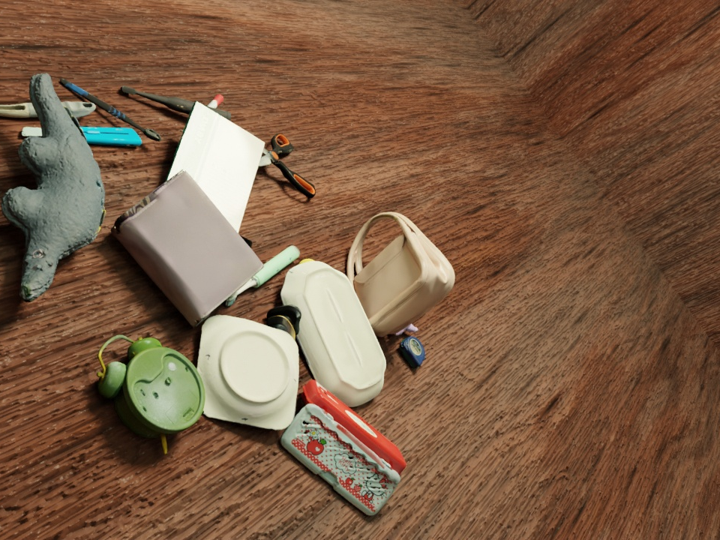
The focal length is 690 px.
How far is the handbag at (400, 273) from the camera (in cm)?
130.0
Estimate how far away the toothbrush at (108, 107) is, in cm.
115.2
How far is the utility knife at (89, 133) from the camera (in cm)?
109.5
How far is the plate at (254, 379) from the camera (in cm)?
101.6
